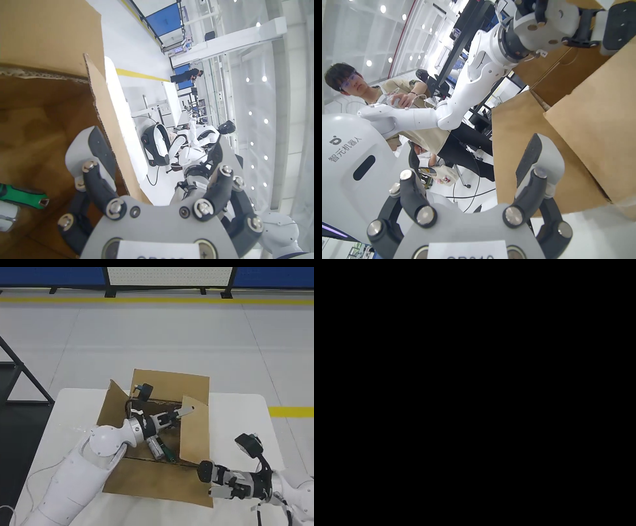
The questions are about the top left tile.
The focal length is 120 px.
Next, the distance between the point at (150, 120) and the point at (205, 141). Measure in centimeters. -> 121.3 cm
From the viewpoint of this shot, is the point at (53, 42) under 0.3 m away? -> yes
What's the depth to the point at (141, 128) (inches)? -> 82.6 in
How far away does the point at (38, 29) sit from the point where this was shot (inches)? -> 4.3 in
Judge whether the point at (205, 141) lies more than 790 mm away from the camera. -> yes
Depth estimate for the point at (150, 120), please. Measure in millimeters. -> 2461 mm
